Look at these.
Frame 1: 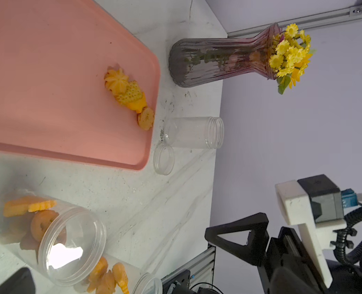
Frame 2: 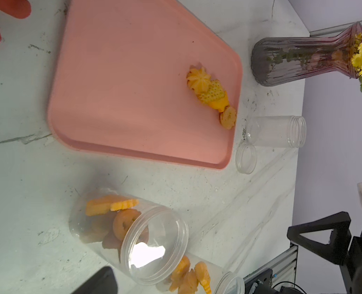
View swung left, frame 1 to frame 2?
yes
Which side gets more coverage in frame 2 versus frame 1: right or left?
left
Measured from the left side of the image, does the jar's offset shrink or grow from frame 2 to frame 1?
shrink
